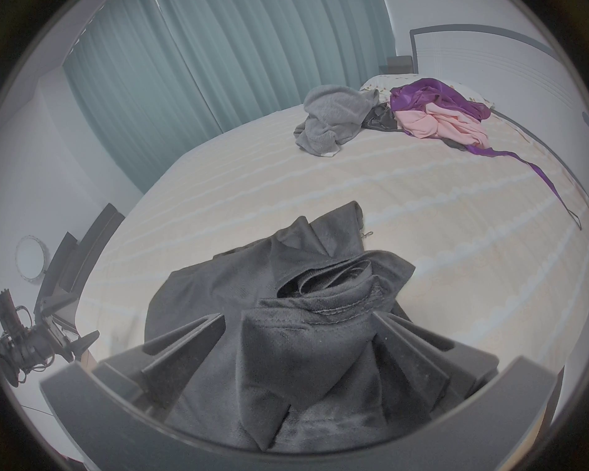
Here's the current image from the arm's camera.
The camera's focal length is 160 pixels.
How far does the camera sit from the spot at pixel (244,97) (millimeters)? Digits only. 1076
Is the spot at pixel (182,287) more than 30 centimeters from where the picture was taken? no
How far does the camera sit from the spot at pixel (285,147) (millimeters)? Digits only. 396
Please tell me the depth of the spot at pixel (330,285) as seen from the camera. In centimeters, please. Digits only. 13.0
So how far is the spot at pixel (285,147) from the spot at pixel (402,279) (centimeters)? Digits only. 40.4
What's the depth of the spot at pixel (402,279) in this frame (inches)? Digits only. 4.6
